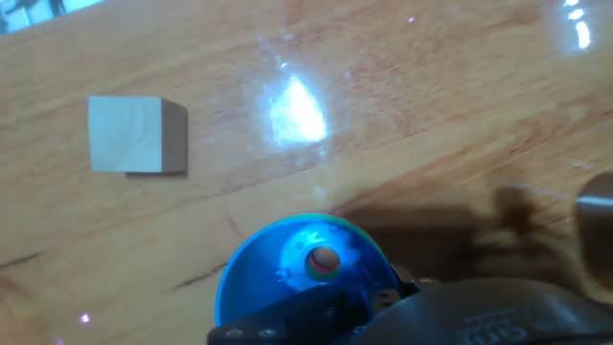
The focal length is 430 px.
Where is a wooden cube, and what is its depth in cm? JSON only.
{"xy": [137, 124], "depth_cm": 27.6}
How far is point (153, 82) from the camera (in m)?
0.33
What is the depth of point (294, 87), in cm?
32.4
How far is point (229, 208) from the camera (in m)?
0.33
